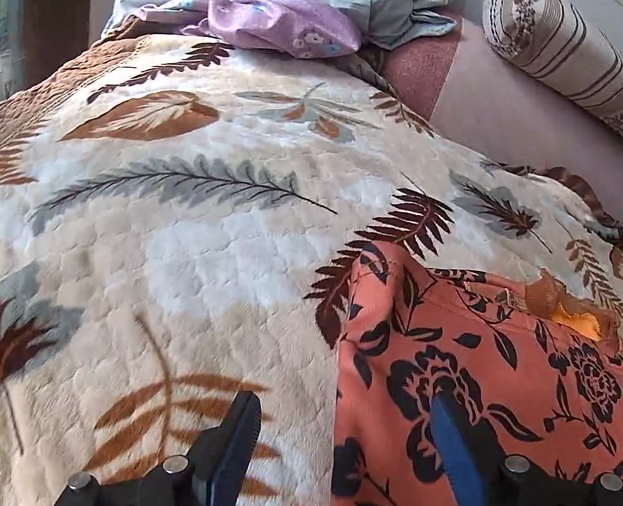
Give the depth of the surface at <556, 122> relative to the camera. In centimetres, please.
45.9 cm.
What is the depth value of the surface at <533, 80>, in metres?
0.445 m.
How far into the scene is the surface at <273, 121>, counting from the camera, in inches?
14.4 in.
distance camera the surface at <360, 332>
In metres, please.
0.175 m.
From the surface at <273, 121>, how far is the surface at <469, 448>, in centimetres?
36.6 cm.
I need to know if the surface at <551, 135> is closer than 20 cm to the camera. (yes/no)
No.
